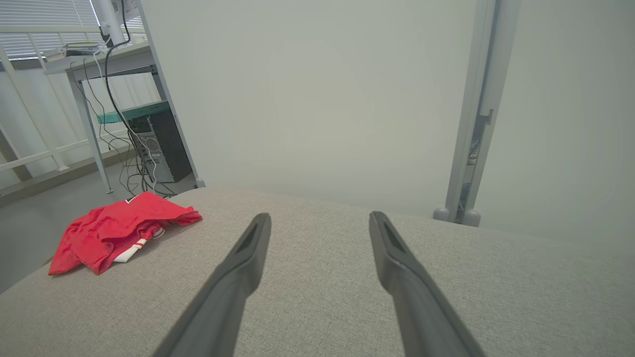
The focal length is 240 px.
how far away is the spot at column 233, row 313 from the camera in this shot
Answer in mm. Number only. 67
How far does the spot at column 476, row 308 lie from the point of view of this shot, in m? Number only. 0.255
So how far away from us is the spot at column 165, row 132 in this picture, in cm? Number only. 164.9
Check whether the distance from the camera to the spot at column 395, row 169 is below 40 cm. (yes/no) No
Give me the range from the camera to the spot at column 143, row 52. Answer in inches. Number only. 35.9
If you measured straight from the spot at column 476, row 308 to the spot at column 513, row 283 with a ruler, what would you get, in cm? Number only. 7.0
